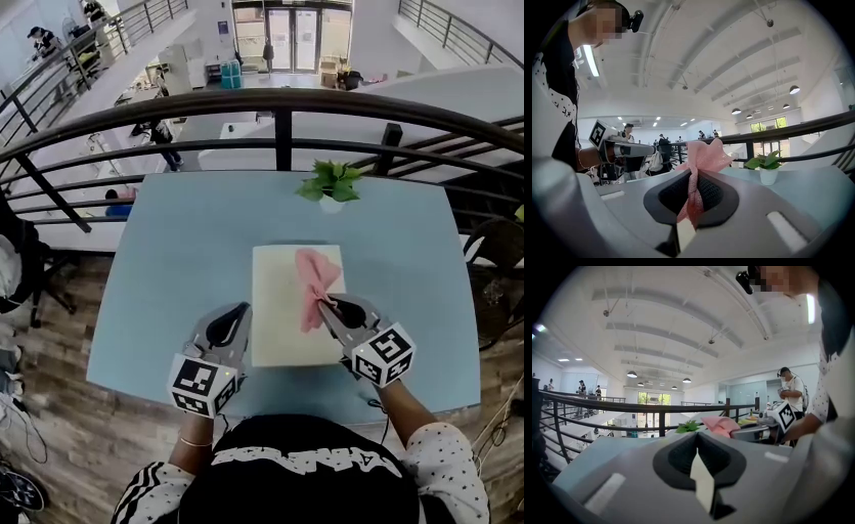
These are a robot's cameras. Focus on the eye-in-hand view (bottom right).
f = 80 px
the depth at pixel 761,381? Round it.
It's 363 centimetres away.

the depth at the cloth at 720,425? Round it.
It's 20 centimetres away.

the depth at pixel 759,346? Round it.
It's 231 centimetres away.

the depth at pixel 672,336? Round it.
It's 267 centimetres away.

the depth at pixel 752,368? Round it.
It's 259 centimetres away.

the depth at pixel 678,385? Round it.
It's 654 centimetres away.

